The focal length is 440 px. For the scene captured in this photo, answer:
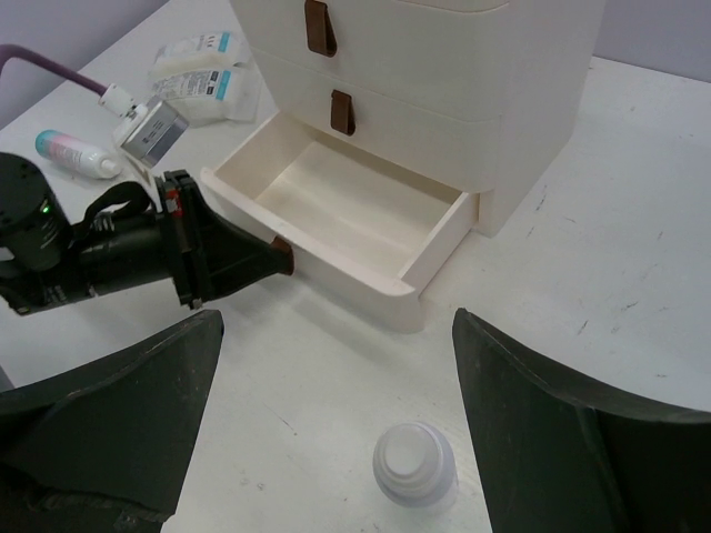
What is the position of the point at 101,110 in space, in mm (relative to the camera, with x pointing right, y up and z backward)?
(-409, 261, -692)

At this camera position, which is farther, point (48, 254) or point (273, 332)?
point (273, 332)

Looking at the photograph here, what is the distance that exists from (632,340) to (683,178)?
180 mm

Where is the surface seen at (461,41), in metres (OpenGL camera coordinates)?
(0.061, 0.134, -0.250)

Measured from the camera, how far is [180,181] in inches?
12.67

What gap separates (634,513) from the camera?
2.35 inches

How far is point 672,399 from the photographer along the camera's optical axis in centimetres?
31.8

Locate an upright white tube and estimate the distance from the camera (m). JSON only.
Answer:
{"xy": [413, 466], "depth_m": 0.193}

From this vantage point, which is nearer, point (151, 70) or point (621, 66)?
point (621, 66)

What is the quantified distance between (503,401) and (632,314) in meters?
0.318

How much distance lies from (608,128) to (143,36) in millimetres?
784

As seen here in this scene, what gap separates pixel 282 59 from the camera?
38.5 cm

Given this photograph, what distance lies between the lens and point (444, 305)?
15.58 inches

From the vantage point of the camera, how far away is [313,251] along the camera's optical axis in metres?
0.362

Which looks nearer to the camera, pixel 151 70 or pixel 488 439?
pixel 488 439

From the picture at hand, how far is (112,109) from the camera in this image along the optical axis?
0.984 ft

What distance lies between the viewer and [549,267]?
392 mm

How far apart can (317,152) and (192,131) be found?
0.207 meters
